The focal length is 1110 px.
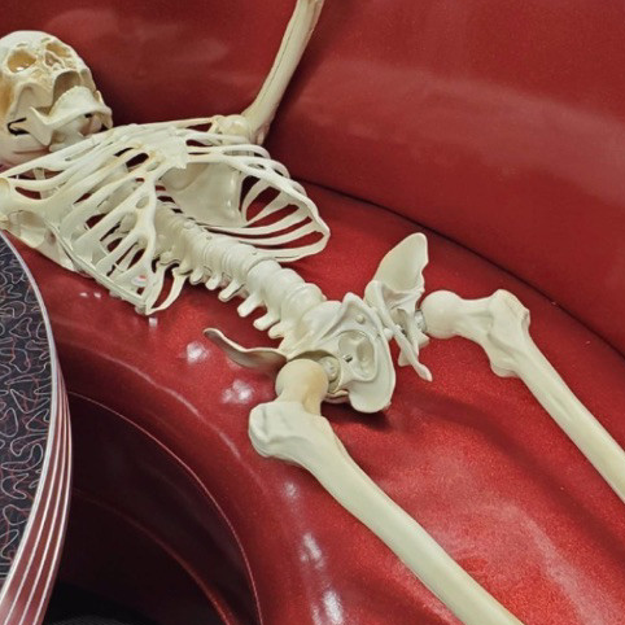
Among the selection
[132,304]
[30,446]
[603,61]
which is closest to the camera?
[30,446]

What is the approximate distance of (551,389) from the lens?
103 centimetres

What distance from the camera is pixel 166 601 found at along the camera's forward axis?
1.46 m

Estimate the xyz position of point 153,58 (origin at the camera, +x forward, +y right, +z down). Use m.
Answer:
(1.57, -0.22, -0.36)

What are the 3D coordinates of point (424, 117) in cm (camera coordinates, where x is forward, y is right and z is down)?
(134, 14, -24)

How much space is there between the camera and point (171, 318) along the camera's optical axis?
1.32 m

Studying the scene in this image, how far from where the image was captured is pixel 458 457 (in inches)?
43.1

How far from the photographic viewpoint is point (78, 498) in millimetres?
1435

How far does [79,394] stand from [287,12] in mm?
554

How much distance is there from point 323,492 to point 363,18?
24.3 inches

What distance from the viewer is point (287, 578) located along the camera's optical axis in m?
1.02

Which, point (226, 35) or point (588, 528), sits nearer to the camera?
point (588, 528)

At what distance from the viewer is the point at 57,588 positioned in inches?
63.1

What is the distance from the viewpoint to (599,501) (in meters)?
1.04

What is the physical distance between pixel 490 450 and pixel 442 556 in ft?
0.72

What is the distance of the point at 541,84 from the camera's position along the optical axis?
47.0 inches

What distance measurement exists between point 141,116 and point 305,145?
28cm

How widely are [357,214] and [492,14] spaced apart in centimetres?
34

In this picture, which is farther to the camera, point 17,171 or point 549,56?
point 17,171

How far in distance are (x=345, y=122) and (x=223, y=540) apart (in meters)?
0.56

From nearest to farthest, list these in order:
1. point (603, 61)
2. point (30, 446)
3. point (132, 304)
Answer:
point (30, 446), point (603, 61), point (132, 304)

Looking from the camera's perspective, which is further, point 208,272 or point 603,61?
point 208,272

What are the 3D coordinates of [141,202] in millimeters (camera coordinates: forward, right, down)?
(1360, -205, -133)
